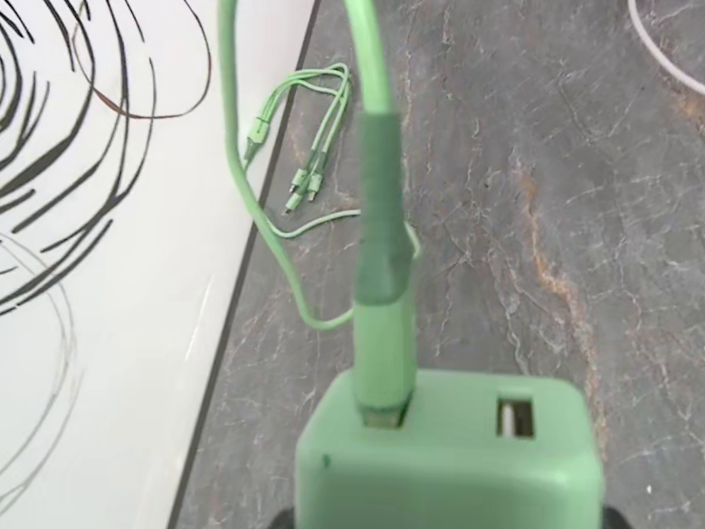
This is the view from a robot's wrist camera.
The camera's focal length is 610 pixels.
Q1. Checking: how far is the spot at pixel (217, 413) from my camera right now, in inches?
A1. 19.8 inches.

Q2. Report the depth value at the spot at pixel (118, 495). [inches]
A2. 20.4 inches.

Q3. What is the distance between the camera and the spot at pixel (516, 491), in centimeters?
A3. 7.7 centimeters.

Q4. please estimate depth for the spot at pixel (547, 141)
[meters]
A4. 0.350 meters.

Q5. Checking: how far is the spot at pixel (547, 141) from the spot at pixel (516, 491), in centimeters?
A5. 30.6 centimeters.

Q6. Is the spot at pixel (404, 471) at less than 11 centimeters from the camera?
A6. Yes.

